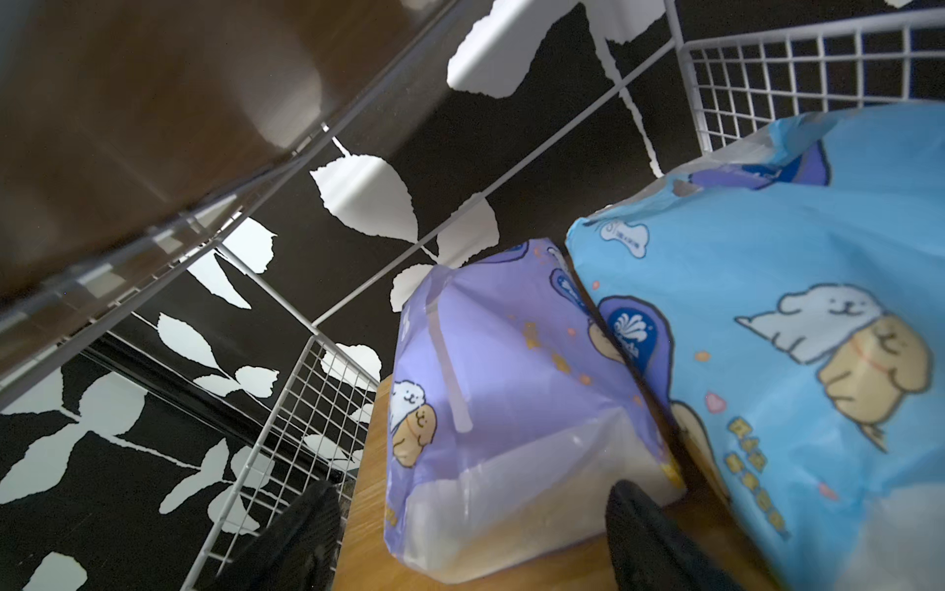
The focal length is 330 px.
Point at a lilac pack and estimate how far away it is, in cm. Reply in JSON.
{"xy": [533, 386], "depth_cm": 10.4}
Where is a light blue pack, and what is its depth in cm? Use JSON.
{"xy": [763, 278], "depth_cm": 8.7}
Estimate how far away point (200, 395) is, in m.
0.556
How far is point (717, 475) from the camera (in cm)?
8.5
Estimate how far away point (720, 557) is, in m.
0.095
